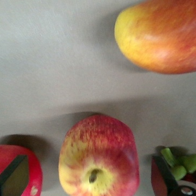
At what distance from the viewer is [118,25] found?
15.5 cm

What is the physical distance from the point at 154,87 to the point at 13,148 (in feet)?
0.49

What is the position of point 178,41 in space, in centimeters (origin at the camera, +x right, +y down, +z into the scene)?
(5.3, -3.8, 13.5)

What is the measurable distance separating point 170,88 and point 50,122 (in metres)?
0.13

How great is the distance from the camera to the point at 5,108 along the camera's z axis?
222 millimetres

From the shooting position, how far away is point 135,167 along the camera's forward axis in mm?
167

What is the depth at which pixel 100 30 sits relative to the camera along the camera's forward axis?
189 millimetres

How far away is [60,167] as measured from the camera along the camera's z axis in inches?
6.75

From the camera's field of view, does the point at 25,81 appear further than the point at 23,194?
Yes

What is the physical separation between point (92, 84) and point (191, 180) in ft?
0.41

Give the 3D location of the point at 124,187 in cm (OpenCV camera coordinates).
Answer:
(2.1, 7.0, 16.6)

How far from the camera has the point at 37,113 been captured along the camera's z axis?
0.22m

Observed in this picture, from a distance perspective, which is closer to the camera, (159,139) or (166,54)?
(166,54)

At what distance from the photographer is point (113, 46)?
0.19 meters

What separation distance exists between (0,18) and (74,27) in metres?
0.07

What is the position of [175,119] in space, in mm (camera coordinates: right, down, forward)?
(78, 22, 211)

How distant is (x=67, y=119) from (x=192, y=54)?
0.450 ft

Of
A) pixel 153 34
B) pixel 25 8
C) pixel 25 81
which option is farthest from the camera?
pixel 25 81

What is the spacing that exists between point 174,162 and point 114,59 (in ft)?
0.38

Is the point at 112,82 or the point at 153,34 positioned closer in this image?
the point at 153,34

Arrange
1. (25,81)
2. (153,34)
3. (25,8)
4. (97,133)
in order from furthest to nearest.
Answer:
(25,81) > (25,8) > (97,133) > (153,34)

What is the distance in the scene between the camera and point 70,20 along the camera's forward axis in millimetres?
188

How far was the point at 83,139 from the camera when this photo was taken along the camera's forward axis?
166 mm
